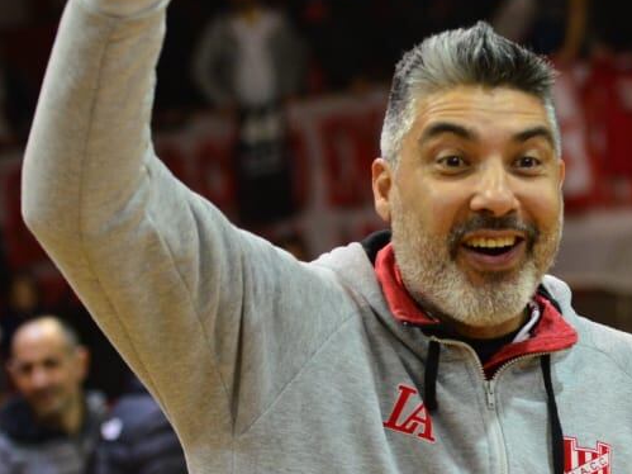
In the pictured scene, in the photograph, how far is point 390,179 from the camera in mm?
2462

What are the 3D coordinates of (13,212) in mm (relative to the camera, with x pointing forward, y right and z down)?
(13748, -2116, -173)

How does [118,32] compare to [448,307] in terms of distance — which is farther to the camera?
[448,307]

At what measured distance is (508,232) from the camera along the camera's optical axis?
7.61ft

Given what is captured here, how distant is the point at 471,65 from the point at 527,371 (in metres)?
0.39

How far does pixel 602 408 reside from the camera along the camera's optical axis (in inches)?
95.3

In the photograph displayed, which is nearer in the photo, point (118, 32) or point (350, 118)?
point (118, 32)

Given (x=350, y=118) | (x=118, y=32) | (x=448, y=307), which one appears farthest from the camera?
(x=350, y=118)

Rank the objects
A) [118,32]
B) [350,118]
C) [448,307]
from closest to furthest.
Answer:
[118,32] → [448,307] → [350,118]

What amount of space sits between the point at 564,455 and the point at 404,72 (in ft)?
1.72

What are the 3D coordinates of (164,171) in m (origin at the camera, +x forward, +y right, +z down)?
(2.15, -0.17, -0.07)

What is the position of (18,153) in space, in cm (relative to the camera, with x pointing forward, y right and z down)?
(1395, -211, -59)

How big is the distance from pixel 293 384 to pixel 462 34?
1.63ft

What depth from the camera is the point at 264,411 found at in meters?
2.27

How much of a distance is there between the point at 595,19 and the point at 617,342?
32.4 ft

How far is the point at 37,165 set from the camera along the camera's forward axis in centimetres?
203

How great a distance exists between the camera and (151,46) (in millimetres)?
2018

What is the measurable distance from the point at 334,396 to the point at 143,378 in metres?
0.23

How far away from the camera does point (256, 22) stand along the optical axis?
1357 centimetres

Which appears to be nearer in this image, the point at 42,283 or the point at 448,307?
the point at 448,307

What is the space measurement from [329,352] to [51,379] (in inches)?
152

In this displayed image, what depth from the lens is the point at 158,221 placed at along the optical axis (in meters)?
2.10

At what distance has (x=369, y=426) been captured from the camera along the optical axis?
2.29m
